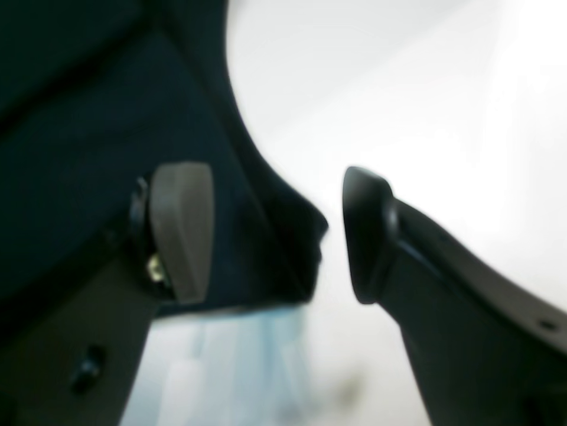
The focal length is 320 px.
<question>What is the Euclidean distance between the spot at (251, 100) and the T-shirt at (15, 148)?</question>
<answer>That's roughly 0.110m.</answer>
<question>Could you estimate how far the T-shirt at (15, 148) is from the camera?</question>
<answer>Its depth is about 0.142m.</answer>
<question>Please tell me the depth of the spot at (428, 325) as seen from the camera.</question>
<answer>Roughly 0.072m.</answer>
